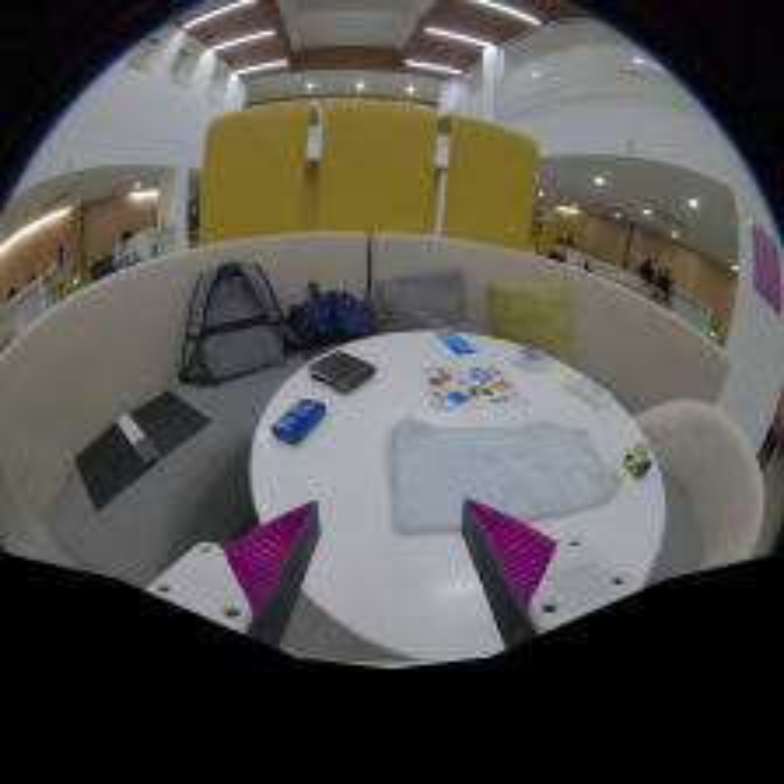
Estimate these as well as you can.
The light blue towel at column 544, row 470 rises 0.02 metres from the tabletop.
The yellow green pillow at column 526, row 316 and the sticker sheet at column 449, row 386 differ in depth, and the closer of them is the sticker sheet.
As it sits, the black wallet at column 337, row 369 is 0.03 metres tall.
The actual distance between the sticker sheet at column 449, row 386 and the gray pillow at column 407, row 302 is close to 0.74 metres.
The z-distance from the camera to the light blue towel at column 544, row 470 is 0.43 metres.
